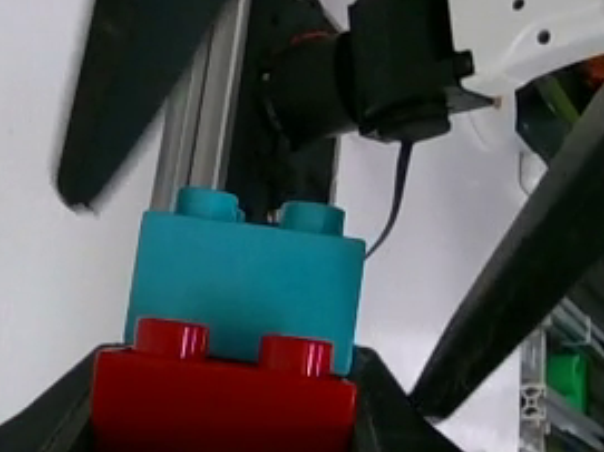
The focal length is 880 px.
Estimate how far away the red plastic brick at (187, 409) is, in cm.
10.8
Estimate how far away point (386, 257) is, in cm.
69.0
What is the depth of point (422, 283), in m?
0.737
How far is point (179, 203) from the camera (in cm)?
12.6
